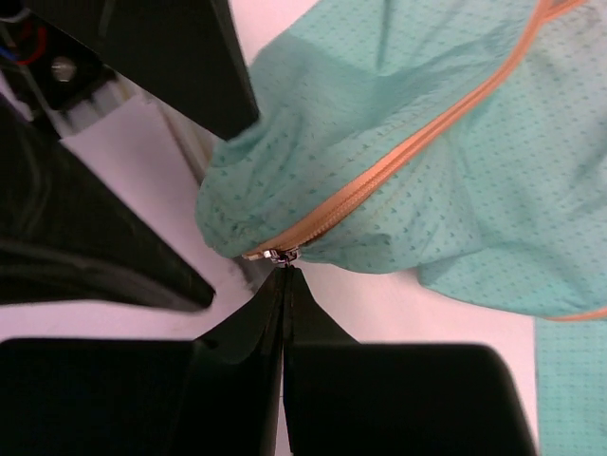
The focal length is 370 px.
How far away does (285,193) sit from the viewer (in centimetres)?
12.8

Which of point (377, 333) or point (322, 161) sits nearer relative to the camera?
point (322, 161)

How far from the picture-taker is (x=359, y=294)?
0.985ft

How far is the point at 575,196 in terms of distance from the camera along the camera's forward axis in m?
0.223

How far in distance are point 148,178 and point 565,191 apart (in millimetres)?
308

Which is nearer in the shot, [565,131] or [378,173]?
[378,173]

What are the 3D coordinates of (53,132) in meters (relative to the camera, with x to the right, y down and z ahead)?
(-0.225, -0.091, 0.330)

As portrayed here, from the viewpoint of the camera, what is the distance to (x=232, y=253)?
134 mm

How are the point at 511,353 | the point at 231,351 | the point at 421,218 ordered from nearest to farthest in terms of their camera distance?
1. the point at 231,351
2. the point at 421,218
3. the point at 511,353

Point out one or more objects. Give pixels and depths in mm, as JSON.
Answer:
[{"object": "orange zipper", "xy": [379, 176], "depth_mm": 139}]

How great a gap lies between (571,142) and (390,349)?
0.862ft

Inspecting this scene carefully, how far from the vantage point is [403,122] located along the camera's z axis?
16.1cm

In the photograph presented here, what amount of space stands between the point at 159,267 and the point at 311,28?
0.239 metres

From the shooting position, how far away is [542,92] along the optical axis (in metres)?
0.237

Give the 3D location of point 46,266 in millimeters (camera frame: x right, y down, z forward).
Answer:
(-53, 7, 76)

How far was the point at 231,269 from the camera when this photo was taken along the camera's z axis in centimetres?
31.6

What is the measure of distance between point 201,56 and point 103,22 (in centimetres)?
2.7

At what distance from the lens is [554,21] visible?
0.230 m
